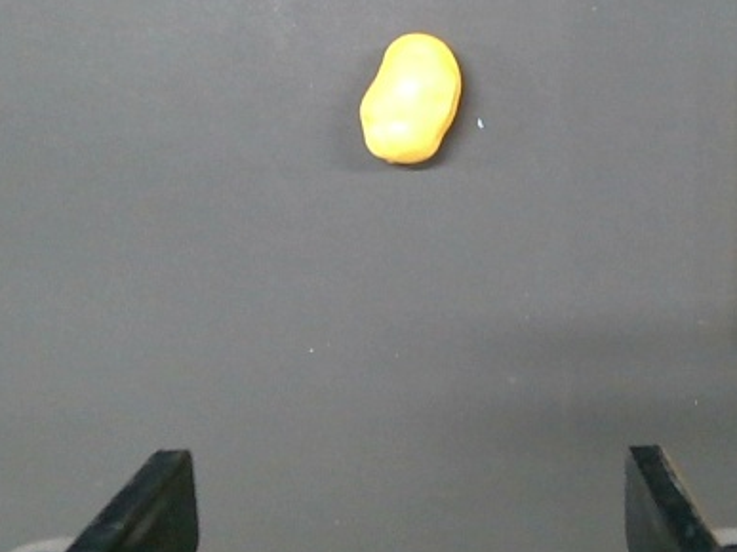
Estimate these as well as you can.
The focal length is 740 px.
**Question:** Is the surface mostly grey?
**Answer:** Yes, it's grey.

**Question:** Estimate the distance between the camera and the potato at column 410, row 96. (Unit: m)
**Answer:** 0.506m

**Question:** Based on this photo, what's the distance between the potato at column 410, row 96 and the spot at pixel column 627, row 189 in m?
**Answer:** 0.184m

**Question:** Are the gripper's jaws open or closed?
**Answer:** The gripper's jaws are wide open.

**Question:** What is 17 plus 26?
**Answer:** It's 43.

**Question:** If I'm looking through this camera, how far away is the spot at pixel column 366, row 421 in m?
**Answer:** 0.608m

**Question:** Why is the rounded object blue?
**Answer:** It isn't blue; it's yellow.

